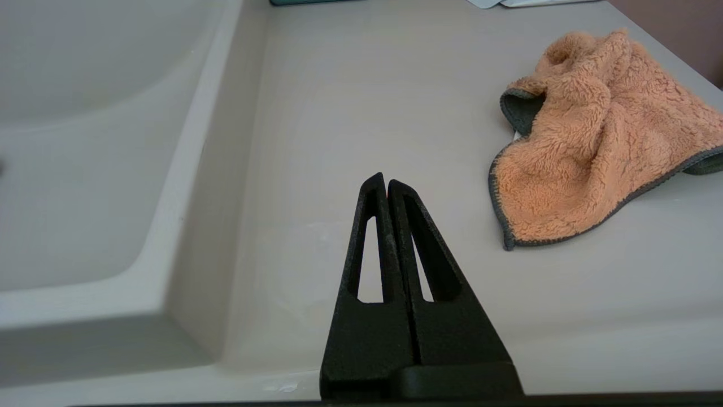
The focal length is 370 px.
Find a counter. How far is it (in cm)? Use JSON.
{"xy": [395, 102], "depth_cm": 29.2}
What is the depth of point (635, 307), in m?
0.186
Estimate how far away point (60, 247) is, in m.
0.273
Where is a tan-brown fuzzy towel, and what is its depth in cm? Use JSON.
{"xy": [599, 142], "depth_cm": 22.4}
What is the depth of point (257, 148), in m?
0.276
